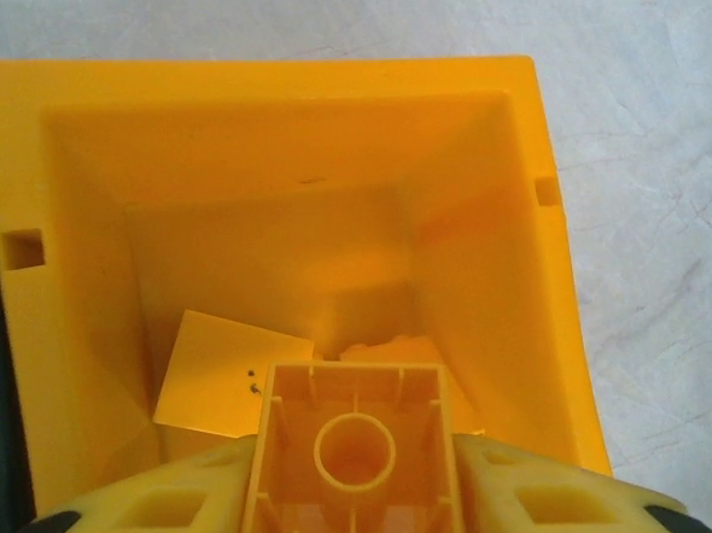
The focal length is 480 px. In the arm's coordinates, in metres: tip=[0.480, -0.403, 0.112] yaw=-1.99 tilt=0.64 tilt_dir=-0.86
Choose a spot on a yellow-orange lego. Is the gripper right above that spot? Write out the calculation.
Yellow-orange lego: pixel (354, 455)
Where the gripper would land: (359, 460)
Gap right in the image: about -0.002 m
Gap up in the image: about 0.002 m
Image right, in the arm's axes = (cos(yaw), sin(yaw)) = (cos(-1.99), sin(-1.99)) = (-0.407, -0.913)
Image up, in the arm's axes = (-sin(yaw), cos(yaw)) = (0.913, -0.407)
Move = gap right * image right + gap up * image up = -0.002 * (-0.407, -0.913) + 0.002 * (0.913, -0.407) = (0.003, 0.001) m
New position = tip + move = (0.480, -0.403) + (0.003, 0.001) = (0.483, -0.402) m
Distance to move = sqrt(0.003^2 + 0.001^2) = 0.003 m
Lined up (within 0.02 m)? 0.003 < 0.02, so yes
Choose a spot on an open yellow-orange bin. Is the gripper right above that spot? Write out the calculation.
Open yellow-orange bin: pixel (254, 81)
Where the gripper would land: (359, 460)
Gap right in the image: about -0.021 m
Gap up in the image: about 0.077 m
Image right, in the arm's axes = (cos(yaw), sin(yaw)) = (cos(-1.99), sin(-1.99)) = (-0.407, -0.913)
Image up, in the arm's axes = (-sin(yaw), cos(yaw)) = (0.913, -0.407)
Move = gap right * image right + gap up * image up = -0.021 * (-0.407, -0.913) + 0.077 * (0.913, -0.407) = (0.079, -0.012) m
New position = tip + move = (0.480, -0.403) + (0.079, -0.012) = (0.559, -0.415) m
Distance to move = sqrt(0.079^2 + (-0.012)^2) = 0.080 m
Lined up (within 0.02 m)? 0.080 >= 0.02, so no
